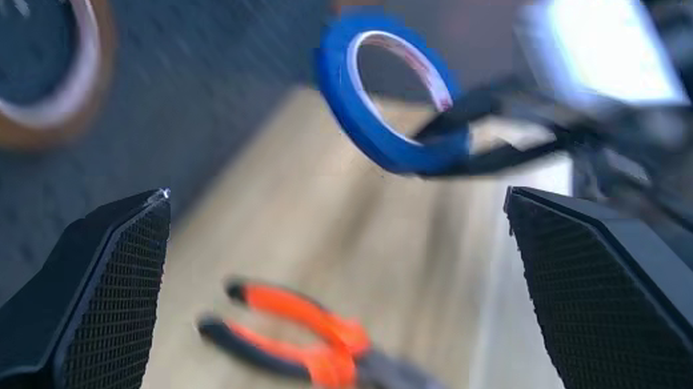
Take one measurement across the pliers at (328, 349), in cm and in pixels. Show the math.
Real span: about 4.4 cm
Edges: (314, 386), (342, 318)
Span in pixels = sqrt((342 - 314)^2 + (386 - 318)^2) = 74 px
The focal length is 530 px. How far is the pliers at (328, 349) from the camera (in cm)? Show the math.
Distance = focal length * real span / span in pixels = 530 * 4.4 / 74 = 31.5 cm
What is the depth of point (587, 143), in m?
0.250
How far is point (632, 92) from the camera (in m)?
0.200
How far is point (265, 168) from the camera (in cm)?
47.8
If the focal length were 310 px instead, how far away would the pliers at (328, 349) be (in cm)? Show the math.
Distance = focal length * real span / span in pixels = 310 * 4.4 / 74 = 18.4 cm
